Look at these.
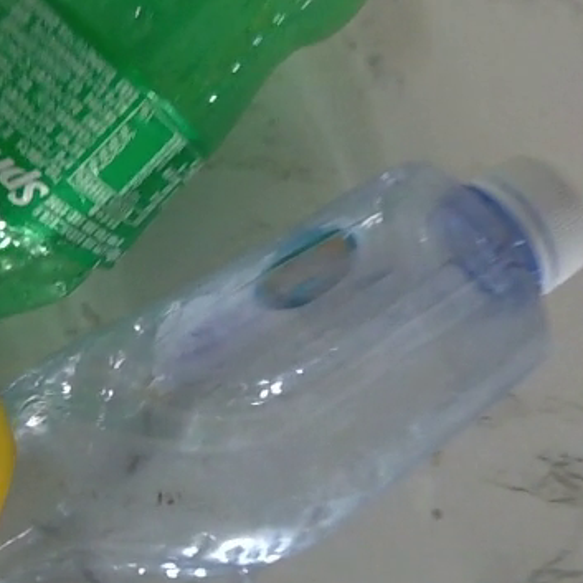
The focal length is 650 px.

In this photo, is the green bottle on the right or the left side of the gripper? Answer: left
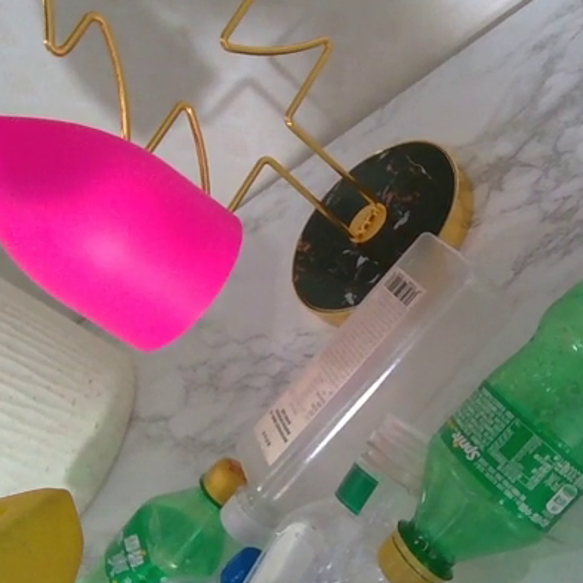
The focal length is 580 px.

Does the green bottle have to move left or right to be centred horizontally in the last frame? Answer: left
